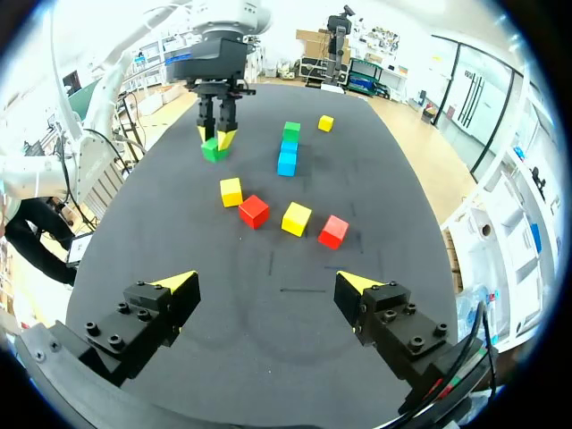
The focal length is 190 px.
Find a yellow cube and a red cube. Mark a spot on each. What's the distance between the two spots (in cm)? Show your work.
Yellow cube: pixel (297, 216), depth ≈ 24.7 cm
Red cube: pixel (332, 234), depth ≈ 23.3 cm
Difference in the image plane ≈ 5.1 cm
Depth difference = 24.7 - 23.3 = 1.4 cm
Total distance = √(difference in the image plane² + depth difference²) = √(5.1² + 1.4²) = 5.3 cm
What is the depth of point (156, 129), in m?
1.929
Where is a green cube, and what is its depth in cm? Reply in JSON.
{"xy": [211, 152], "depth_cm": 29.2}
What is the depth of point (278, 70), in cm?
325.0
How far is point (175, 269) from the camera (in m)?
0.222
